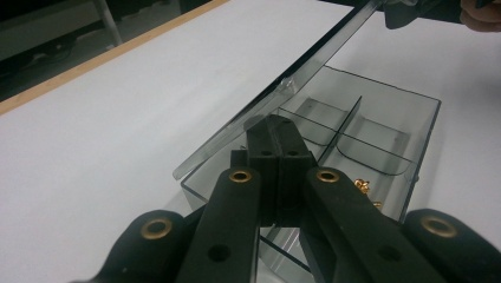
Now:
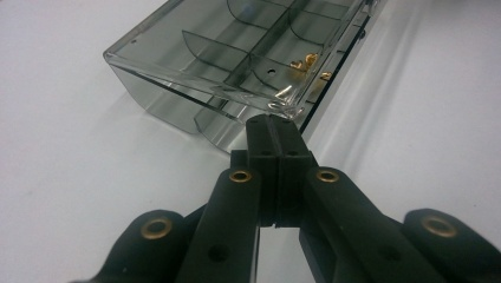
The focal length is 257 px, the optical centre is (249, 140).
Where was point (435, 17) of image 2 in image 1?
[466, 143]
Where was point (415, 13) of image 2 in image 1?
[447, 137]
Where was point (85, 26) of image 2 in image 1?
[141, 116]
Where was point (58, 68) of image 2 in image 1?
[115, 160]
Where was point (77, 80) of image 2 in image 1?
[132, 175]
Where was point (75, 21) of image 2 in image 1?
[131, 110]
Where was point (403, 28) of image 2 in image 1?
[438, 153]
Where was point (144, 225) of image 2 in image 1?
on the gripper
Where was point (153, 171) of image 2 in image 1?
out of view
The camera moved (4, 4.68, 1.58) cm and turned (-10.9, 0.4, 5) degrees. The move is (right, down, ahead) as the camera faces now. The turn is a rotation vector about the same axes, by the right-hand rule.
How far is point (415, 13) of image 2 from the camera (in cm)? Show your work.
In image 1: (447, 137)
Lens distortion: small
Without the rotation = (447, 137) rotated by (10.9, -0.4, -5) degrees = (446, 70)
Disparity in y = 70 − 13 = 57 px
Pixels from centre = 70 − 140 = -70 px
Depth = (focal length × move down − pixels from centre × move ahead) / disparity = (257 × 4.68 − (-70) × 1.58) / 57 = (1202.76 − (-110.6)) / 57 = 1313.36 / 57 = 23.0 cm
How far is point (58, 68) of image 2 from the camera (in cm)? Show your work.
In image 1: (115, 160)
Lens distortion: small
Without the rotation = (115, 160) rotated by (10.9, -0.4, -5) degrees = (113, 123)
Disparity in x = 113 − 58 = 55 px
Pixels from centre = 113 − 249 = -136 px
Depth = (focal length × move right − pixels from centre × move ahead) / disparity = (257 × 4 − (-136) × 1.58) / 55 = (1028 − (-214.88)) / 55 = 1242.88 / 55 = 22.6 cm
